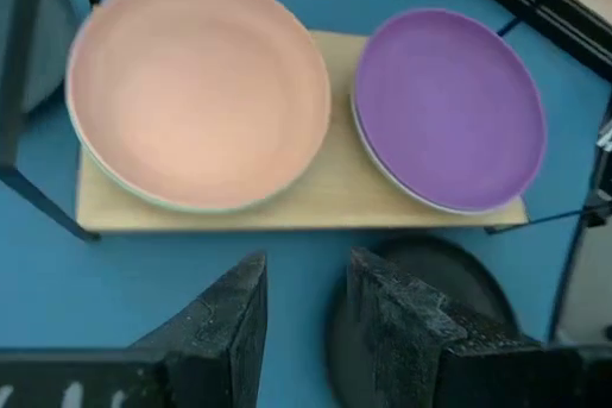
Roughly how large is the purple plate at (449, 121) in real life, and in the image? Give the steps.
Actual size: about 19.4 cm
Edges: (373, 35), (526, 188)
Apparent size = sqrt((526 - 373)^2 + (188 - 35)^2) = 216 px
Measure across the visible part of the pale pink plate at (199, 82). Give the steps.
Actual size: about 19.4 cm
Edges: (67, 95), (329, 95)
Apparent size = 329 - 67 = 262 px
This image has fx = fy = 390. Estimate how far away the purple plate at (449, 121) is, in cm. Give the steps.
Distance = focal length * actual size / apparent size = 390 * 19.4 / 216 = 35.0 cm
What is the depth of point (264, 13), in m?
0.322
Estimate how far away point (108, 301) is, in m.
0.312
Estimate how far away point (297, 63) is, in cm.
32.3
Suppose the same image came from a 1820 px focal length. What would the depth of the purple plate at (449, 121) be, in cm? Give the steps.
Distance = focal length * actual size / apparent size = 1820 * 19.4 / 216 = 163.5 cm
